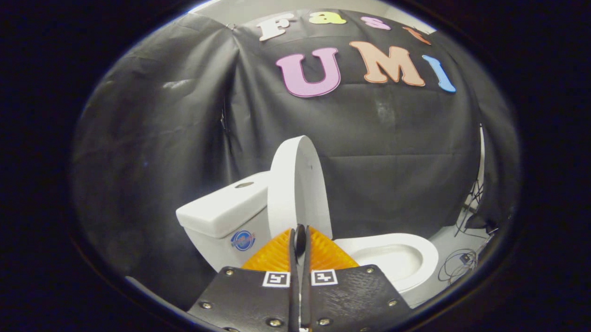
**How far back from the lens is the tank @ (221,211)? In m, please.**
0.181m

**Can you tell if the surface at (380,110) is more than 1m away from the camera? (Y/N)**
N

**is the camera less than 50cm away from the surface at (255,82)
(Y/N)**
N

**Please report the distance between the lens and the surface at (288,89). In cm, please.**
68.3cm

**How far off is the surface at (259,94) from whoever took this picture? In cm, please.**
71.2cm

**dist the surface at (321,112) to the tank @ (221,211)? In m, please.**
0.635m

